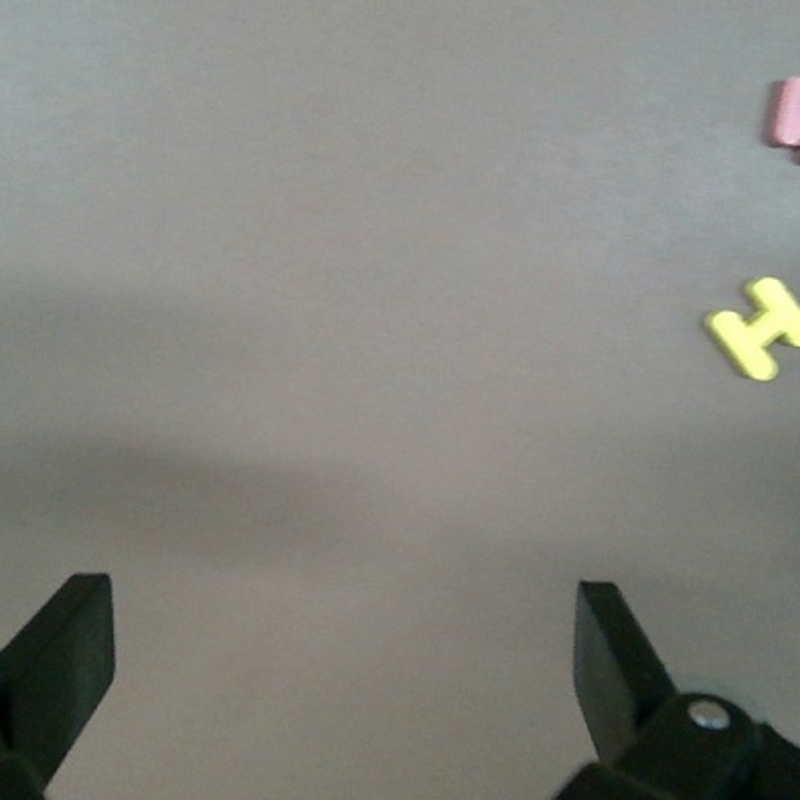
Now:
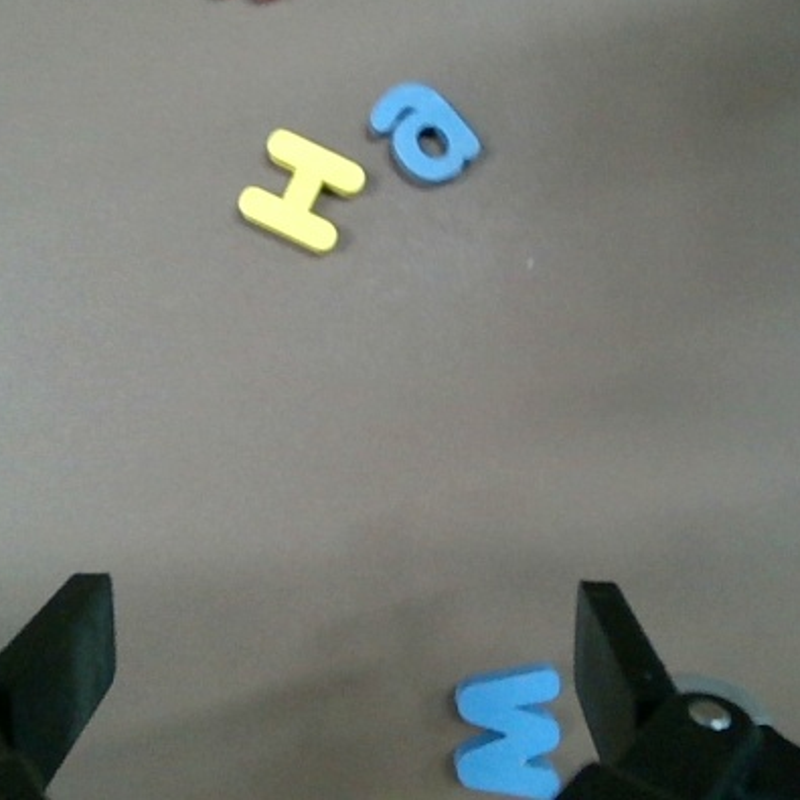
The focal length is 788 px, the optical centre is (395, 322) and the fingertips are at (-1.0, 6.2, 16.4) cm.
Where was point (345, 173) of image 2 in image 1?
out of view
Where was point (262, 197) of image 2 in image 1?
[731, 320]
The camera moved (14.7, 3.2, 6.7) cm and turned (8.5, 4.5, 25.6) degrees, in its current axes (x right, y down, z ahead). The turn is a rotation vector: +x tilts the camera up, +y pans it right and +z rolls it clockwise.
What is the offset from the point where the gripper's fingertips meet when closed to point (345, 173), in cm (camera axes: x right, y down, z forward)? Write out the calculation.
Match in image 1: out of view, so can't triangulate
Depth ≈ 24.4 cm
Right of the camera = (x - centre x) * depth / focal length = (345 - 395) * 24.4 / 788 = -1.5 cm
Down from the camera = (y - centre y) * depth / focal length = (173 - 322) * 24.4 / 788 = -4.6 cm
Offset = (right, down, depth) - fingertips = (-1.5, -4.6, 24.4) - (-1.0, 6.2, 16.4) = (-0.5, -10.8, 8.0) cm
Between the fingers? no
